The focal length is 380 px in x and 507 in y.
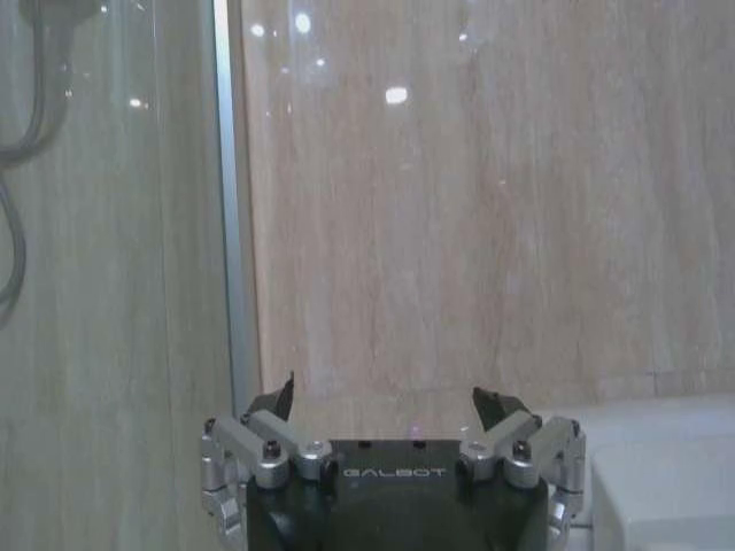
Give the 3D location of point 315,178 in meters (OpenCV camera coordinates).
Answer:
(-0.085, -0.122, 0.553)

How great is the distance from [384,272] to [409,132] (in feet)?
0.524

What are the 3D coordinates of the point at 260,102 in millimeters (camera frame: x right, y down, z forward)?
(-174, -216, 575)

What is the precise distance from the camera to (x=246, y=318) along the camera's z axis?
51.6cm

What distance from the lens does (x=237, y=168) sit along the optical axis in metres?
0.534

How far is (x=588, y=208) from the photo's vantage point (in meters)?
0.497

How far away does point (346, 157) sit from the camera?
0.551 m

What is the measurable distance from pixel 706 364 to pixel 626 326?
94 mm

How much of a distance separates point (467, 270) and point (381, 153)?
7.01 inches

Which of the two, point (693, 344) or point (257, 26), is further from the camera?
point (257, 26)

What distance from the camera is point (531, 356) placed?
1.577ft

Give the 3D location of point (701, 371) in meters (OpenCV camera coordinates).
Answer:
(0.403, 0.076, 0.455)

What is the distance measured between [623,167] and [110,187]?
69.2cm

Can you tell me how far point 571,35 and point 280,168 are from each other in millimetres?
446

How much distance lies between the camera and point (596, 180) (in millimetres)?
500

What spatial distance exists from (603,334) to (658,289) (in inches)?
3.23

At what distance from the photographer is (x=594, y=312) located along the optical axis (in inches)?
18.80

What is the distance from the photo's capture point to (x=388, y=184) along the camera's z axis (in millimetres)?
539

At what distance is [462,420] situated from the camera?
0.490m
